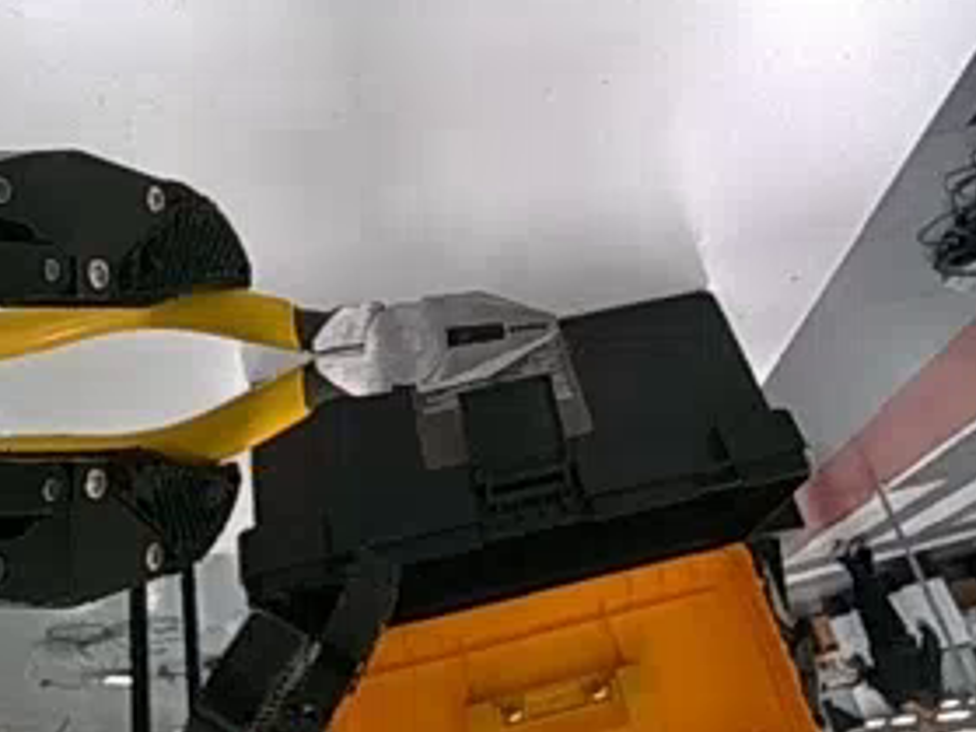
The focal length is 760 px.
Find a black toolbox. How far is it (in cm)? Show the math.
Pixel: (561, 509)
Edges: (248, 529), (765, 402)
Size in the image = sqrt((765 - 248)^2 + (529 - 402)^2) = 532 px
True size ≈ 33.0 cm
Distance from the camera = focal length * true size / size in the image = 760 * 33.0 / 532 = 47.1 cm
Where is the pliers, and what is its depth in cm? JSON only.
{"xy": [432, 344], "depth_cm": 18.6}
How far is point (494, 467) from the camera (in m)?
0.460
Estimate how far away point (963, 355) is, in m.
3.045
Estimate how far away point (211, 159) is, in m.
0.335
